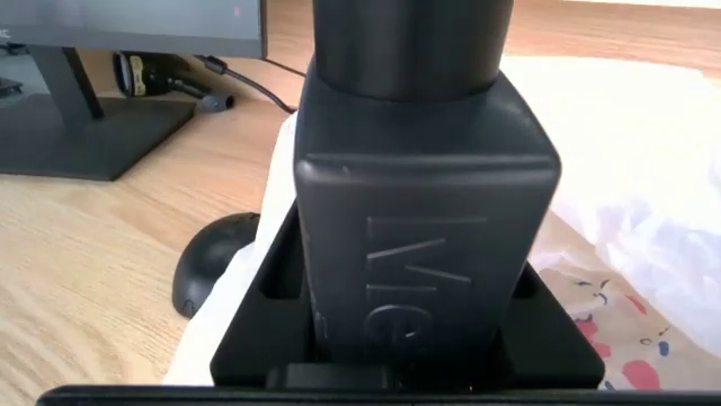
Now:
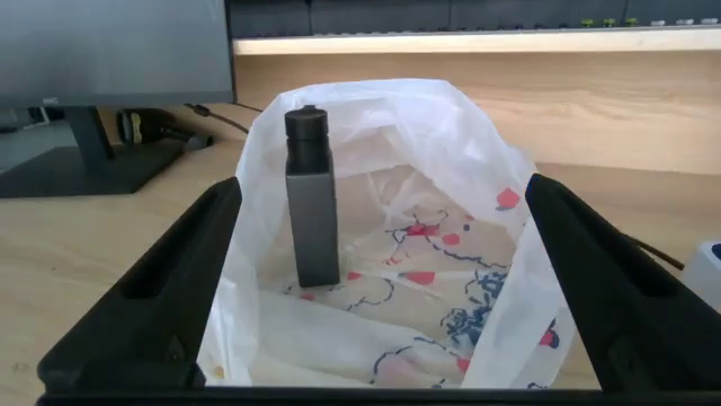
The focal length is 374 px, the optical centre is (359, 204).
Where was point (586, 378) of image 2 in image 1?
out of view
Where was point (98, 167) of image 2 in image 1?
[79, 131]
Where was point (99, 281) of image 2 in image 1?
[23, 364]
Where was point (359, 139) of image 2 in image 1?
hidden
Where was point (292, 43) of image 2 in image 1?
out of view
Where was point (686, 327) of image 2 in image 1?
on the gripper
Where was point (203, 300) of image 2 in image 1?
on the gripper
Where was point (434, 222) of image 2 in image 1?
[582, 313]
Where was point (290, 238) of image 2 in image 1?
hidden
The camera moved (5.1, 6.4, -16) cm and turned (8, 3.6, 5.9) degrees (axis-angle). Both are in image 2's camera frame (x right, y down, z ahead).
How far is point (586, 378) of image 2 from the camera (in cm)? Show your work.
Match in image 1: out of view, so can't triangulate
Estimated depth ≈ 22.8 cm
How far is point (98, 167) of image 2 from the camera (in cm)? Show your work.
Match in image 1: (79, 131)
Lens distortion: small
With the camera's turn undone = (79, 131) rotated by (-8, -3.6, -5.9) degrees = (41, 213)
Parallax in x = 41 - 98 = -57 px
Pixels from centre = 41 - 359 = -318 px
Depth = (focal length * move right - pixels from centre * move ahead) / parallax = (374 * 5.1 - (-318) * (-16)) / (-57) = (1907.4 - 5088) / (-57) = -3180.6 / (-57) = 55.8 cm
